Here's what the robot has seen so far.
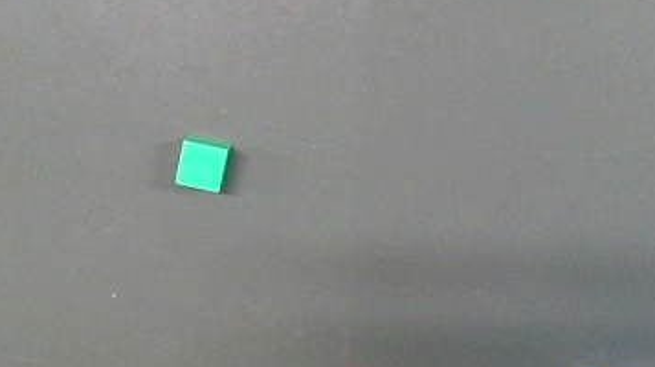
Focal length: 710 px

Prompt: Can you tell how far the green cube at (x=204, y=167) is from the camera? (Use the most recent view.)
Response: roughly 22.1 inches

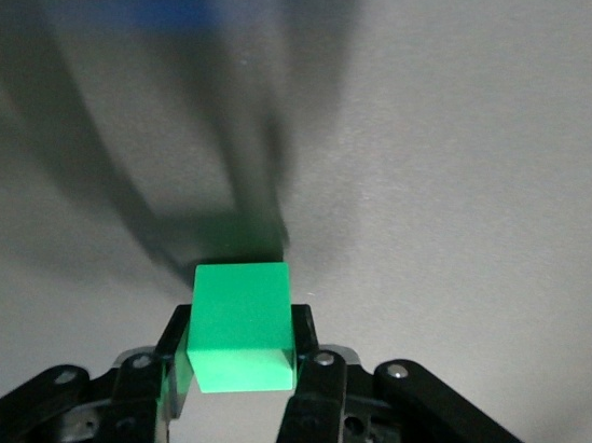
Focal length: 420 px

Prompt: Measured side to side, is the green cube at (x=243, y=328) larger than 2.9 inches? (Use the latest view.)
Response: no

